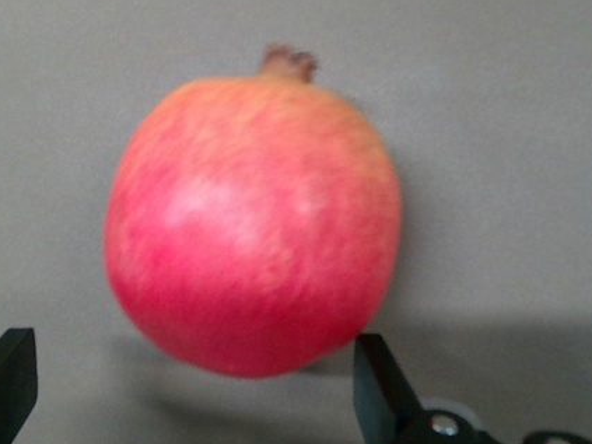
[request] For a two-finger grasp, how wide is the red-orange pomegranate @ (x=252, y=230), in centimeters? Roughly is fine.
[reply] Best guess: 7 centimetres.
